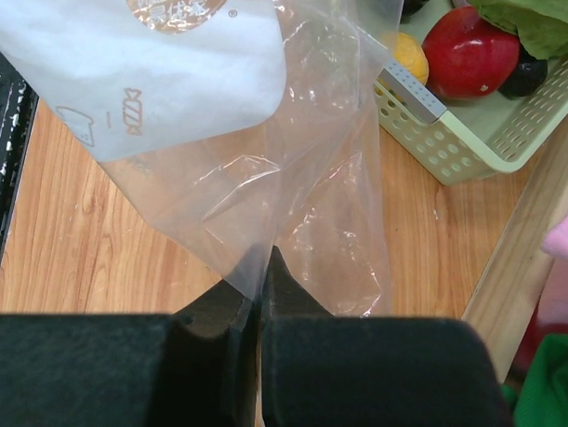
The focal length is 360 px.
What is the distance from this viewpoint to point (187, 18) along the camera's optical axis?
7.9 centimetres

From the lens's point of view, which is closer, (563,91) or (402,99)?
(402,99)

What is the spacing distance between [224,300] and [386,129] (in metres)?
0.280

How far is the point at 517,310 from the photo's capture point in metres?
0.266

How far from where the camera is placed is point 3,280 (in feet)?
0.884

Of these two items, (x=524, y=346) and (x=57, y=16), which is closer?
(x=57, y=16)

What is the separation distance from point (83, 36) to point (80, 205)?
0.799ft

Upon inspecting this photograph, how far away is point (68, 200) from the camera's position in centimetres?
28.6

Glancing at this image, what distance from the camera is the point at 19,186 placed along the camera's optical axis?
283 mm

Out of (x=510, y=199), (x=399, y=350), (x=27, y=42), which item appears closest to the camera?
(x=399, y=350)

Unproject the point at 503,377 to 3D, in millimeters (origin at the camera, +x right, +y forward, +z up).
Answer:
(153, 253, -114)

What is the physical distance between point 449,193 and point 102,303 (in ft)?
1.018

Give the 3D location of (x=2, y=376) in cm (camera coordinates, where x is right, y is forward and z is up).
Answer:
(-2.4, 3.0, -1.4)

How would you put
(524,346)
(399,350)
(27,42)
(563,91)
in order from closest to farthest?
(399,350) < (27,42) < (524,346) < (563,91)

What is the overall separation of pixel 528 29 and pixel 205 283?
1.031ft

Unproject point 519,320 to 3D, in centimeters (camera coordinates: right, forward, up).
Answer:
(17.1, 26.3, -7.8)

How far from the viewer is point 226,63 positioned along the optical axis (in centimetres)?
8.2

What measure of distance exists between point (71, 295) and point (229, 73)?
10.30 inches

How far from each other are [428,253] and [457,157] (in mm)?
89

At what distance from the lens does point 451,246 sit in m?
0.324

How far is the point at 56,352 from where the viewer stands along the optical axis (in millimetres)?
31

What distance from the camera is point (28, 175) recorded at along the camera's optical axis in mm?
286

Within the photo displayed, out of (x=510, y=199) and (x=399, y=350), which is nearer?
(x=399, y=350)
